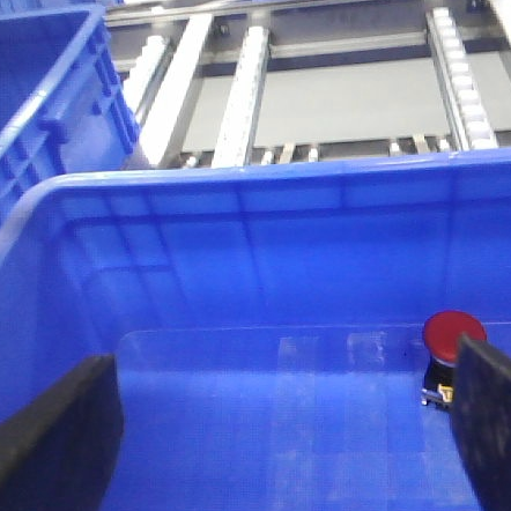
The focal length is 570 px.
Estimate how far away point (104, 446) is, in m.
0.11
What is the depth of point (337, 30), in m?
0.99
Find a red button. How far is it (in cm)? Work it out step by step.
Location: (445, 327)
Edge pixels: (429, 349), (473, 317)
Size in pixels = √((473 - 429)² + (349 - 317)²) = 54 px
Real size ≈ 3.6 cm
Distance from the camera = focal length × real size / size in pixels = 570 × 3.6 / 54 = 38.0 cm
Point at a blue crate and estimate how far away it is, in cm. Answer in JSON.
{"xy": [39, 120], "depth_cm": 49.2}
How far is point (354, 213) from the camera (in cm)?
38.5
